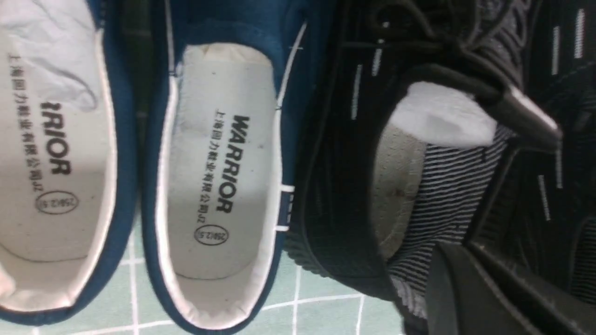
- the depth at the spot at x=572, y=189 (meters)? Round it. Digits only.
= 0.24
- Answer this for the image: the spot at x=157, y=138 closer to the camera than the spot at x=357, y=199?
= yes
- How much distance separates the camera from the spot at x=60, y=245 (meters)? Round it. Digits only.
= 0.19
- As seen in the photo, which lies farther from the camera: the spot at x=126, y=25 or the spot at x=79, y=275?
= spot at x=126, y=25
